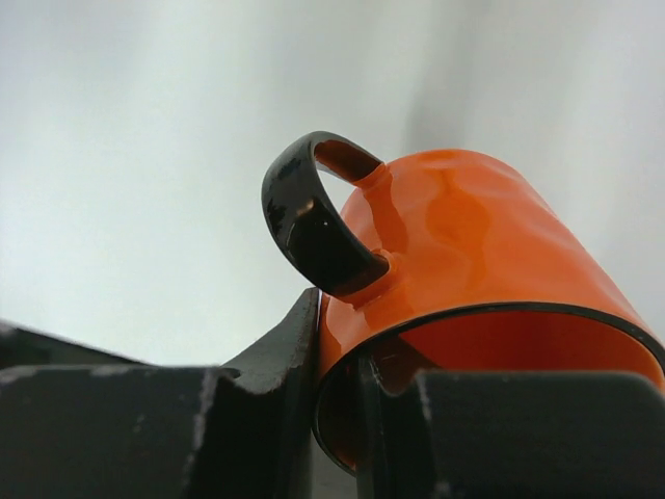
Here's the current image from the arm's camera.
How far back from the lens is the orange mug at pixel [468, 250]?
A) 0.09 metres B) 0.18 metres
A)
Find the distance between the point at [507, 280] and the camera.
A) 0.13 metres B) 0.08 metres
B)
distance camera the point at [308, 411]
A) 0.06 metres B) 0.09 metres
B)
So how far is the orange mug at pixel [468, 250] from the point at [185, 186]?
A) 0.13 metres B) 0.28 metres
B)
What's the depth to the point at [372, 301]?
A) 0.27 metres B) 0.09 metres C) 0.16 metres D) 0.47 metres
B)
